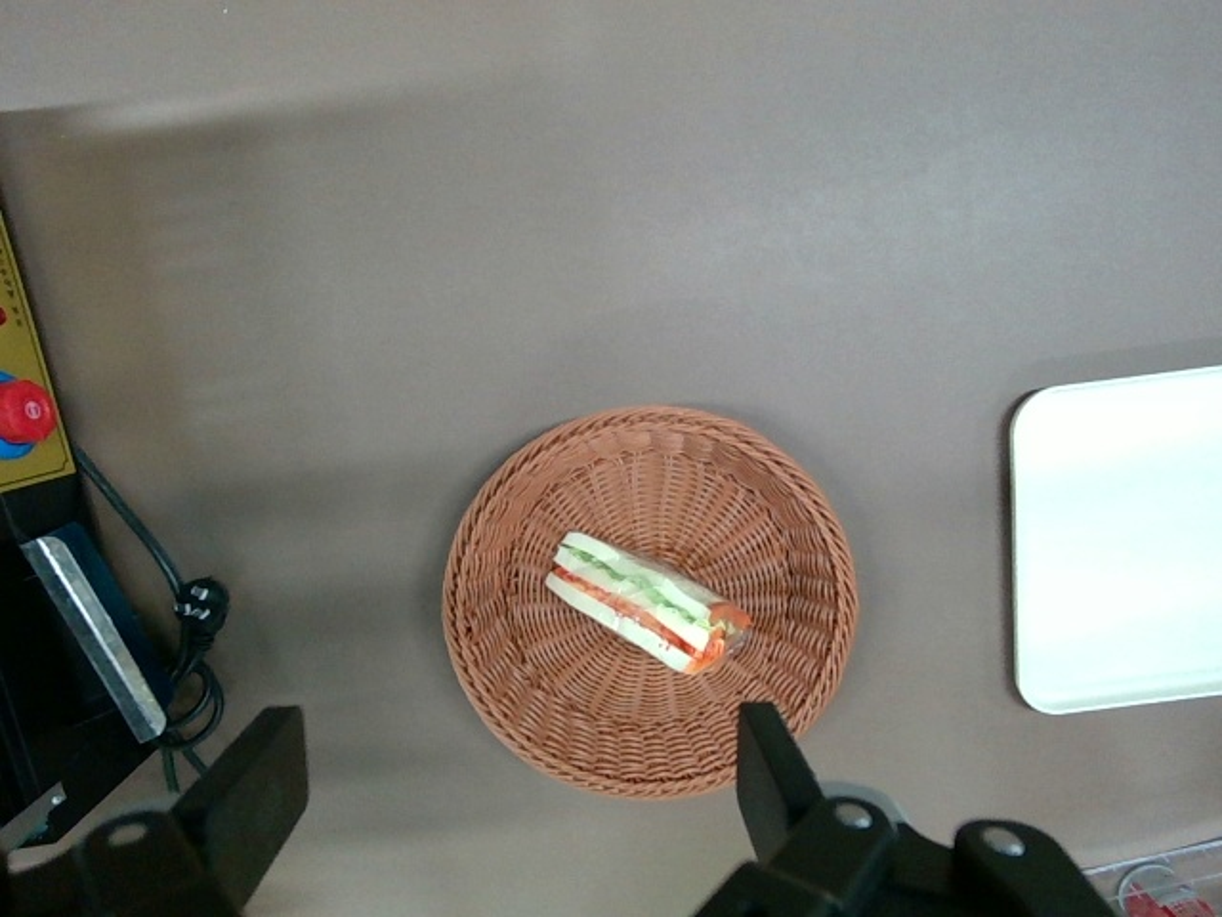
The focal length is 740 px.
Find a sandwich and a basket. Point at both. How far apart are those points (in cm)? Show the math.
Sandwich: pixel (652, 602), depth ≈ 47.7 cm
Basket: pixel (518, 574), depth ≈ 56.4 cm
Gap across the image ≈ 9.8 cm
Depth gap = 56.4 − 47.7 = 8.7 cm
Total distance = √(gap across the image² + depth gap²) = √(9.8² + 8.7²) = 13.1 cm
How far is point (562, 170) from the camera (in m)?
0.521
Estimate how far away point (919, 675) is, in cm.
59.4
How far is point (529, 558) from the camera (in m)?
0.560
